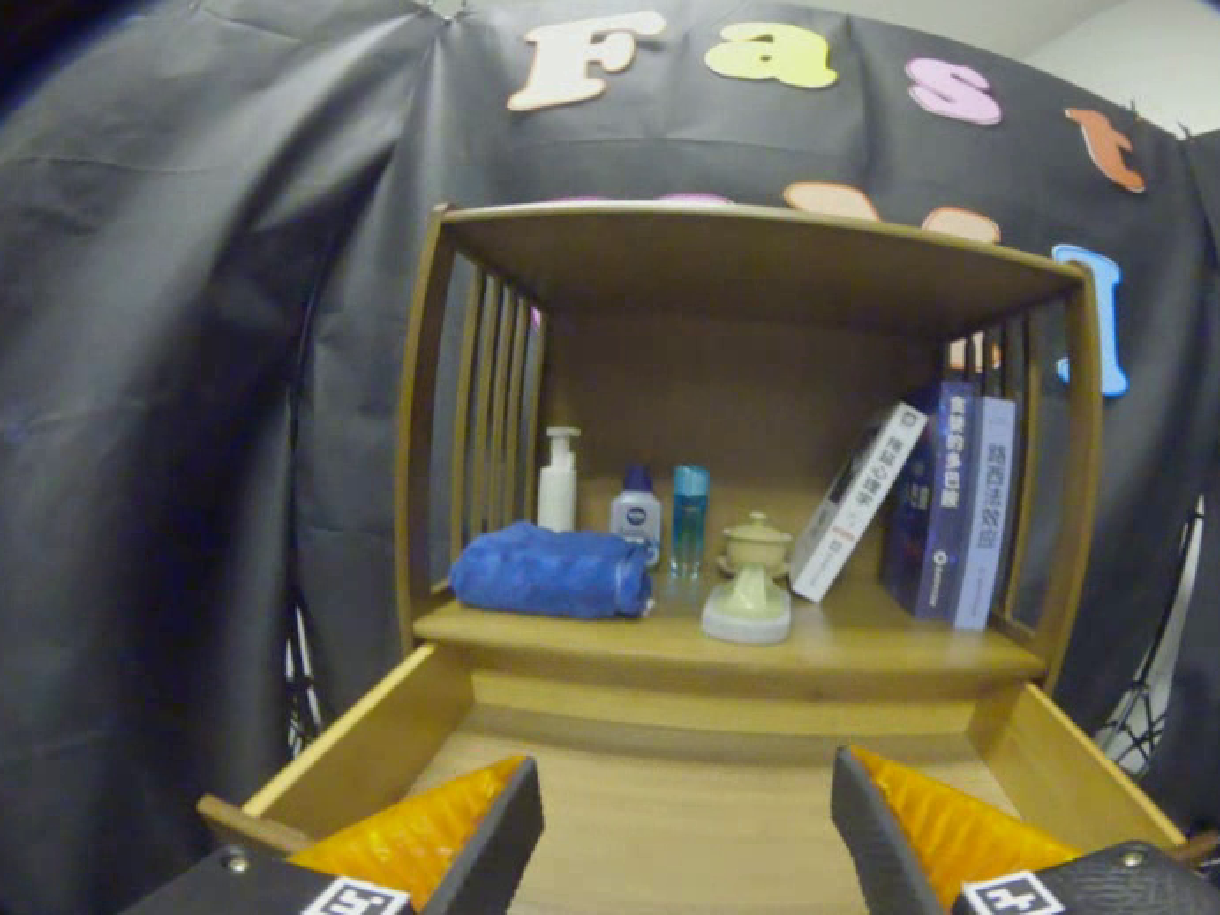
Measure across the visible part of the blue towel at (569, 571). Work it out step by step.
Real span ≈ 16.9 cm
Edge pixels: (456, 560), (651, 580)
Apparent span = sqrt((651 - 456)^2 + (580 - 560)^2) = 196 px
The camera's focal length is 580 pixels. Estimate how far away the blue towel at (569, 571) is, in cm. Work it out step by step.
Distance = focal length * real span / apparent span = 580 * 16.9 / 196 = 50.0 cm
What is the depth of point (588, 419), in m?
0.737
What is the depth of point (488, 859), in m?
0.093
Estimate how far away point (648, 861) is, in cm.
33.3
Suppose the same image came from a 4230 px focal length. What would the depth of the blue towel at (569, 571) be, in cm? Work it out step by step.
Distance = focal length * real span / apparent span = 4230 * 16.9 / 196 = 364.7 cm
